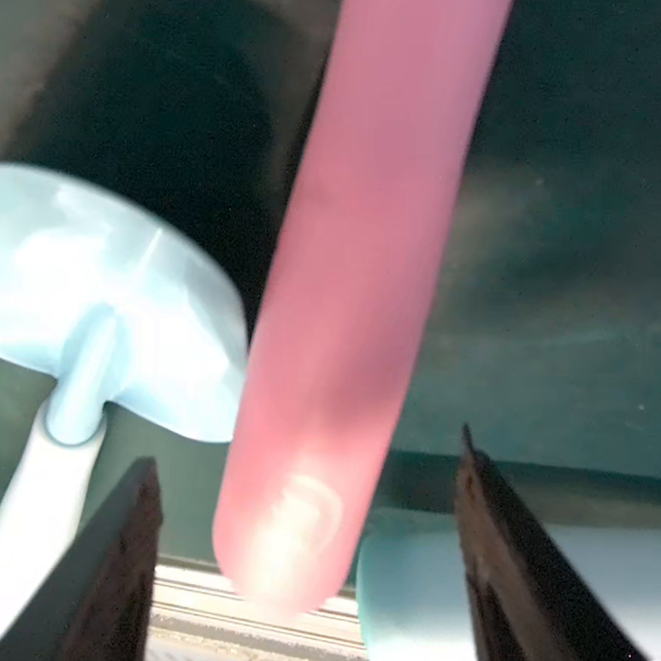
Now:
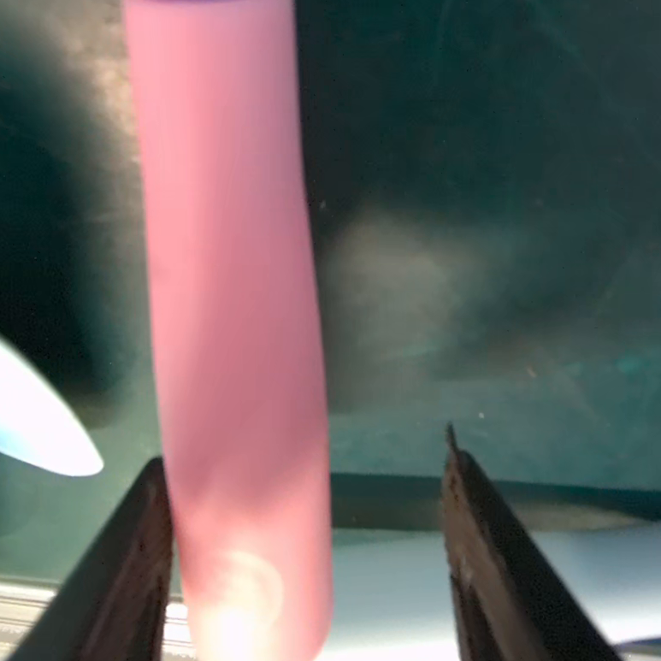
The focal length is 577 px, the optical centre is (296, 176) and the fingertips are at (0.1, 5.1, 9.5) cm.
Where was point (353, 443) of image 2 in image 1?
[498, 426]
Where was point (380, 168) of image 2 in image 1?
[610, 148]
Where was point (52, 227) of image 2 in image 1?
[245, 192]
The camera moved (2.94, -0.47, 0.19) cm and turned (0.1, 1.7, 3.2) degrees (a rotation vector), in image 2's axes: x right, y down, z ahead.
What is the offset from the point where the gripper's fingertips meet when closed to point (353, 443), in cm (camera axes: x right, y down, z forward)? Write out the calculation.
Match in image 1: (498, 426)
Lens distortion: small
With the camera's turn undone = (498, 426) rotated by (-0.1, -1.7, -3.2) degrees = (493, 414)
Disparity in x = 493 - 353 = 140 px
Pixels from centre = 493 - 296 = 197 px
Depth = (focal length · move right - pixels from centre · move ahead) / disparity = (577 · 2.94 - 197 · 0.19) / 140 = (1696.38 - 37.43) / 140 = 1658.95 / 140 = 11.8 cm
Right of the camera ≈ 1.2 cm
Down from the camera ≈ 5.2 cm
From the fingertips = (right, down, depth) - fingertips = (1.2, 5.2, 11.8) - (0.1, 5.1, 9.5) = (1.1, 0.1, 2.3) cm
Between the fingers? no
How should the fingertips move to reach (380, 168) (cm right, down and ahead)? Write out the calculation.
Match in image 1: (610, 148)
Lens distortion: small
With the camera's turn undone = (610, 148) rotated by (-0.1, -1.7, -3.2) degrees = (586, 133)
Disparity in x = 586 - 380 = 206 px
Pixels from centre = 586 - 296 = 290 px
Depth = (focal length · move right - pixels from centre · move ahead) / disparity = (577 · 2.94 - 290 · 0.19) / 206 = (1696.38 - 55.1) / 206 = 1641.28 / 206 = 8.0 cm
Right of the camera = (x - centre x) · depth / focal length = (380 - 296) · 8.0 / 577 = 1.2 cm
Down from the camera = (y - centre y) · depth / focal length = (168 - 176) · 8.0 / 577 = -0.1 cm
From the fingertips = (right, down, depth) - fingertips = (1.2, -0.1, 8.0) - (0.1, 5.1, 9.5) = (1.1, -5.2, -1.5) cm
Between the fingers? no
